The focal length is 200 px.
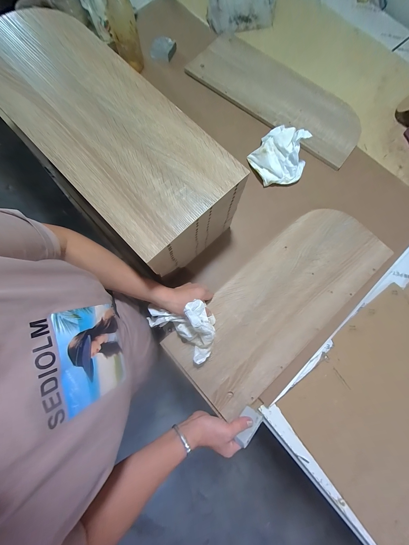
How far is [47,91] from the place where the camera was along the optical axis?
37.7cm

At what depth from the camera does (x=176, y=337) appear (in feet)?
1.554

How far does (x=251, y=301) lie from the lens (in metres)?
0.493

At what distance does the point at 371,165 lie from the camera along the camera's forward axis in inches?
23.97

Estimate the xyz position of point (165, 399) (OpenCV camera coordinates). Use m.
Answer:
(-0.098, 0.318, 0.497)

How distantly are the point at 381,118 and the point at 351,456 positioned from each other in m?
1.004

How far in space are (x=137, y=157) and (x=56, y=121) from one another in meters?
0.168

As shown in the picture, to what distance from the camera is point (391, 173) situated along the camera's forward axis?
617 mm

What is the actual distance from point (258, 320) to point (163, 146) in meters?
0.419

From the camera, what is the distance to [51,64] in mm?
385

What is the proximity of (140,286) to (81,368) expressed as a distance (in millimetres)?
176

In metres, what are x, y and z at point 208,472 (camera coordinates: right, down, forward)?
(0.025, 1.245, 1.233)

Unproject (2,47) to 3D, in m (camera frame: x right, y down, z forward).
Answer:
(-0.410, -0.458, 0.403)

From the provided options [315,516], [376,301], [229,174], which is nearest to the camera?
[229,174]

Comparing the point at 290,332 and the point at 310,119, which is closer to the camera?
the point at 290,332

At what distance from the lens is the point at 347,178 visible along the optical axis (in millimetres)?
596

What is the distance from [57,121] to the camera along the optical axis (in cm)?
35.6

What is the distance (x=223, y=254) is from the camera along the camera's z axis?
0.541 metres

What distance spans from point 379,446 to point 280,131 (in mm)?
855

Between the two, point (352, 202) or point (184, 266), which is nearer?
point (184, 266)

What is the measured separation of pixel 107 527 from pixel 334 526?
164.3 centimetres

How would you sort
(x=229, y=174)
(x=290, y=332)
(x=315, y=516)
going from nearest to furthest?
1. (x=229, y=174)
2. (x=290, y=332)
3. (x=315, y=516)

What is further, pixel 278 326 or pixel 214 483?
pixel 214 483
